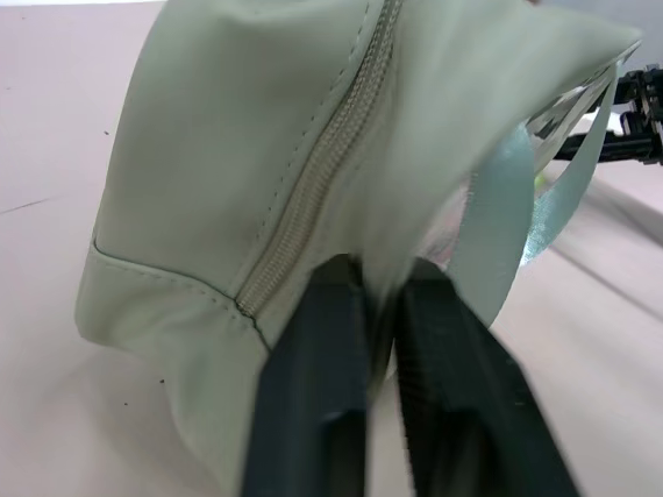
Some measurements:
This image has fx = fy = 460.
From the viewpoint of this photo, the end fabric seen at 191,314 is 13.4 centimeters away.
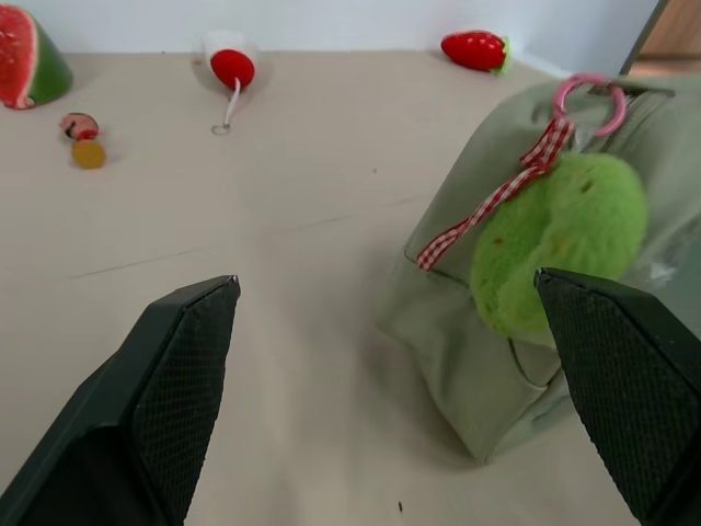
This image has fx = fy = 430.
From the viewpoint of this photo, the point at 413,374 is 23.2 centimeters away.
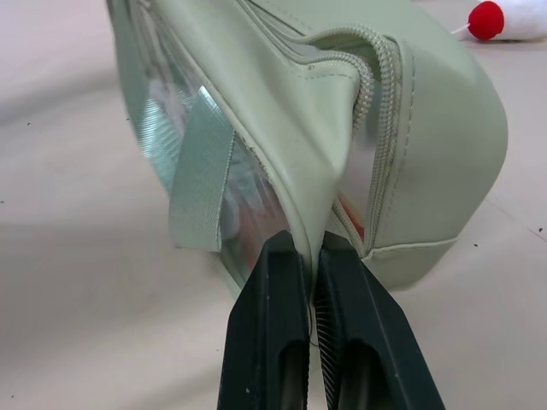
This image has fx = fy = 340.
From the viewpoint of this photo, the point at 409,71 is 8.3 centimeters away.
